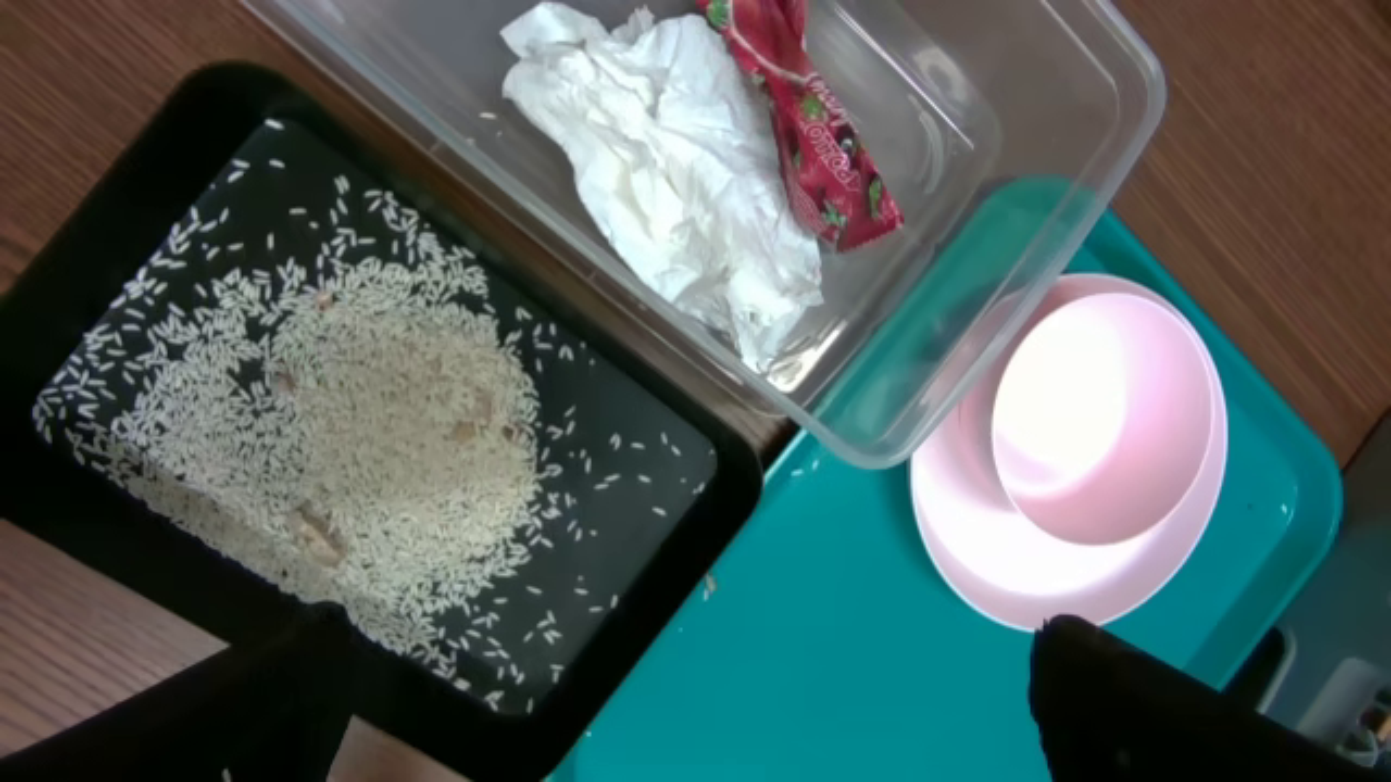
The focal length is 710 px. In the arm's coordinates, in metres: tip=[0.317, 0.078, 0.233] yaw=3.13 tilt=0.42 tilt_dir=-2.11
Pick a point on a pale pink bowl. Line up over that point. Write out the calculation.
Pale pink bowl: pixel (1098, 413)
Where the gripper would land: (581, 415)
Error right in the picture ≈ 0.273 m
Error up in the picture ≈ -0.002 m
Picture right, in the arm's axes = (cos(yaw), sin(yaw)) = (cos(3.13), sin(3.13)) = (-1.000, 0.012)
Picture up, in the arm's axes = (-sin(yaw), cos(yaw)) = (-0.012, -1.000)
Move = error right · picture right + error up · picture up = 0.273 · (-1.000, 0.012) + (-0.002) · (-0.012, -1.000) = (-0.273, 0.005) m
New position = tip + move = (0.317, 0.078) + (-0.273, 0.005) = (0.044, 0.083) m
Distance to move = √((-0.273)² + 0.005²) = 0.273 m
Lined up already (within 0.02 m)? 0.273 ≥ 0.02, so no
